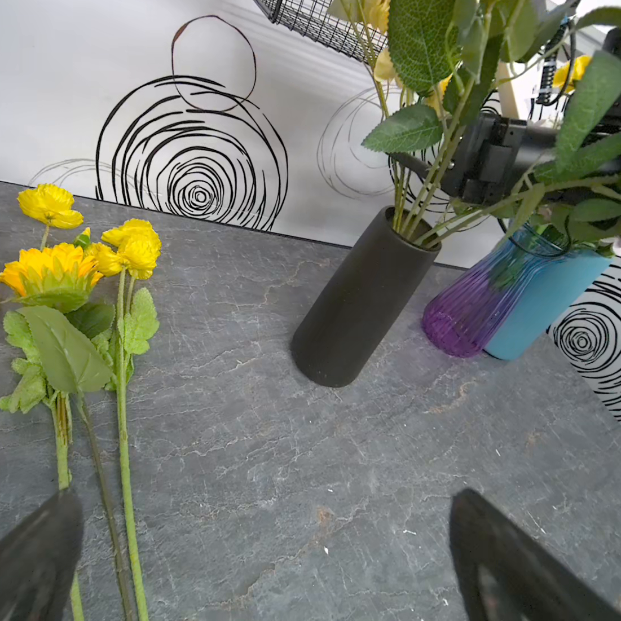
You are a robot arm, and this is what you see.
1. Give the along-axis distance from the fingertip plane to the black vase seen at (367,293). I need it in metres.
0.280 m
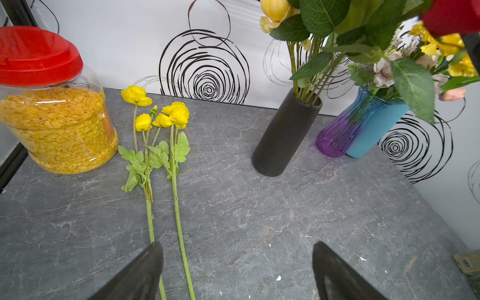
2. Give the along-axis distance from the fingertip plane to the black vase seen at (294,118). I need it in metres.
0.268 m
